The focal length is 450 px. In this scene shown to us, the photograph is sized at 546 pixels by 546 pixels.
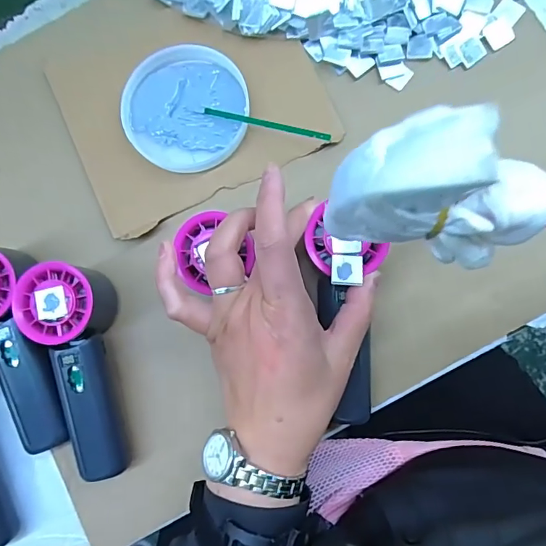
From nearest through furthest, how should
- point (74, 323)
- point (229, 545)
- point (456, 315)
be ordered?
point (229, 545) < point (74, 323) < point (456, 315)

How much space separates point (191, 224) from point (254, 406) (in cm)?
13.2

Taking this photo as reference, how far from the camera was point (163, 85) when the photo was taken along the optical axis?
37.0 centimetres

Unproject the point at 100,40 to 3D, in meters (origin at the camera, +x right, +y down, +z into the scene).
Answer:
(-0.147, -0.198, 0.382)

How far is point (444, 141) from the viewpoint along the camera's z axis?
143mm

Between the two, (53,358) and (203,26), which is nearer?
(53,358)

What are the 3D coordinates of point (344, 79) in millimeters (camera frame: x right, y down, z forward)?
(59, -159, 368)

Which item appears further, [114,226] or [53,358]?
[114,226]

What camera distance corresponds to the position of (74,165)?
373 millimetres

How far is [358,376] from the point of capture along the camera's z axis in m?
0.311

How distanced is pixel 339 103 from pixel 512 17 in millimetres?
155

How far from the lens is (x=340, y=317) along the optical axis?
0.285 meters

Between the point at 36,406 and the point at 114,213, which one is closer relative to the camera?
the point at 36,406

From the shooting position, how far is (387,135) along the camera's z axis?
0.157 meters

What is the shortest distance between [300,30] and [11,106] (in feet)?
0.819

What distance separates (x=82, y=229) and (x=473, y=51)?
347 millimetres

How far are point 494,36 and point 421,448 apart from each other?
1.115 ft

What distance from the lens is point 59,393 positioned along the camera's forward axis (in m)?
0.320

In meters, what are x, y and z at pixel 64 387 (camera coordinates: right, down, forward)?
(-0.148, 0.081, 0.319)

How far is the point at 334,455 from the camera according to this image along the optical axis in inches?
14.92

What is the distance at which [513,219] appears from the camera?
17.4cm

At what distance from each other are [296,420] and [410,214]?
0.137 metres

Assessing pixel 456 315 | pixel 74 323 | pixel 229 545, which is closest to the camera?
pixel 229 545
